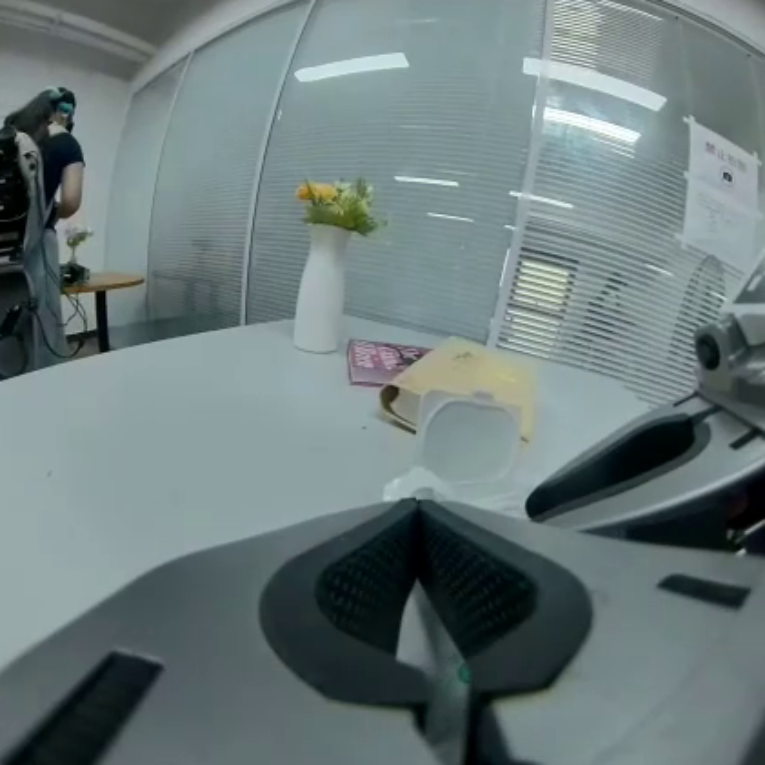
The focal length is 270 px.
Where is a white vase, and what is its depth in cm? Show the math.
Location: (320, 286)
Opposite edges: (300, 287), (344, 290)
Size in the image = √((344 - 300)² + (290 - 287)²) = 44 px
Physical size ≈ 8.1 cm
Distance = focal length · physical size / size in the image = 270 · 8.1 / 44 = 49.7 cm
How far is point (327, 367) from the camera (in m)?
0.442
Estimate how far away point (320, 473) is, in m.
0.215
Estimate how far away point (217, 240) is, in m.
1.135
